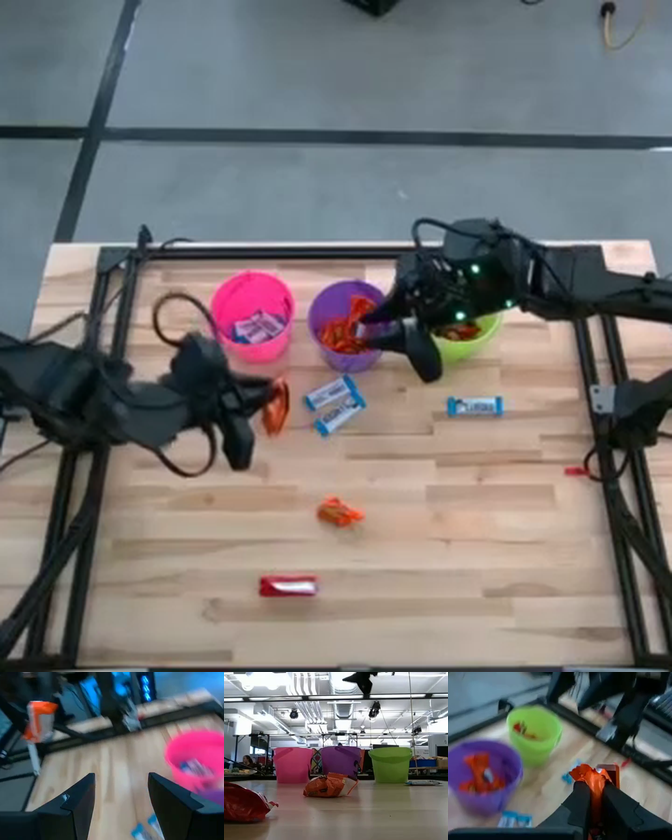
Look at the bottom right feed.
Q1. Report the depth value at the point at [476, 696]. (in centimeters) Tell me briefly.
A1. In camera coordinates, the point at [476, 696] has a depth of 217.3 centimeters.

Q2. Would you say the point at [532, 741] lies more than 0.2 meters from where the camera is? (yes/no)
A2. Yes

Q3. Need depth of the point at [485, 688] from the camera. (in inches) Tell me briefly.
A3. In camera coordinates, the point at [485, 688] has a depth of 91.4 inches.

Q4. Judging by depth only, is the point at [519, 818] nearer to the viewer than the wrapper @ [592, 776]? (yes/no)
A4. No

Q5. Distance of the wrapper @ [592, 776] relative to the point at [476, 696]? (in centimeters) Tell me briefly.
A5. Between the point at [476, 696] and the wrapper @ [592, 776], the distance is 238.7 centimeters.

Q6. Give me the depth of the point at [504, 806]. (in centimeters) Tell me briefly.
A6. In camera coordinates, the point at [504, 806] has a depth of 43.2 centimeters.

